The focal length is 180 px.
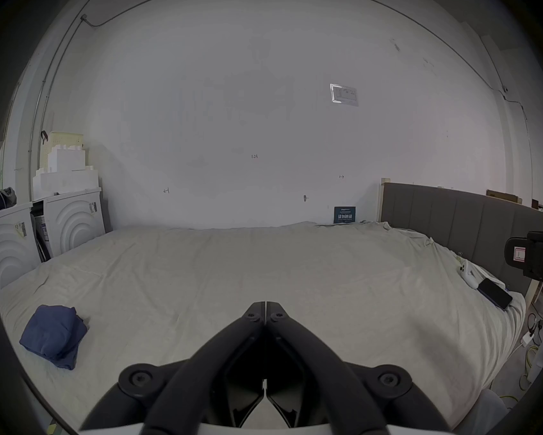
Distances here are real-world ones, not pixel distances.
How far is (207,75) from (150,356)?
1.516 metres

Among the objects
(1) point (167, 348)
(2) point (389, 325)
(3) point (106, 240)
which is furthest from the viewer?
(3) point (106, 240)

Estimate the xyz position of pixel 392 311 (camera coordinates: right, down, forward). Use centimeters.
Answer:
(30.8, 23.1, 35.0)

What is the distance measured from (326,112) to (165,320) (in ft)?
4.608

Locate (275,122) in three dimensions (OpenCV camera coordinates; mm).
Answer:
(32, -633, 1112)

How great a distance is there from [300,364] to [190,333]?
0.357 meters

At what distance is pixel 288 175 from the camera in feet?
3.908

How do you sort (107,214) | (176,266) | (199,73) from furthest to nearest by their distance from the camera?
1. (107,214)
2. (199,73)
3. (176,266)

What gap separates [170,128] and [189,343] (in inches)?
51.33

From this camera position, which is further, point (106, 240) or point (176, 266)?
point (106, 240)

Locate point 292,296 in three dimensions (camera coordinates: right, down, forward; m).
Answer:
(0.055, 0.207, 0.443)

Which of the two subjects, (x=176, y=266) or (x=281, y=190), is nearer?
(x=176, y=266)

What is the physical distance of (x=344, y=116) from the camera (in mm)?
1126

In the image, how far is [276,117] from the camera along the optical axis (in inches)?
43.45

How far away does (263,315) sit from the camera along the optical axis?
0.305 feet

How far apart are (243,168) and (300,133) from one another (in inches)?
17.84

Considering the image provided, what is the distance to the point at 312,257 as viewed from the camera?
0.670 metres

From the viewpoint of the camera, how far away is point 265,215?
48.50 inches

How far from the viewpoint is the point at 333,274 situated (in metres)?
0.543

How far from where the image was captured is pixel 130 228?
1.084 m

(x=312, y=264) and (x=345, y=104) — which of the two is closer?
(x=312, y=264)

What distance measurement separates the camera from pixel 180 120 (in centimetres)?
105.3

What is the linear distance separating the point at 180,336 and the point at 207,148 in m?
1.116
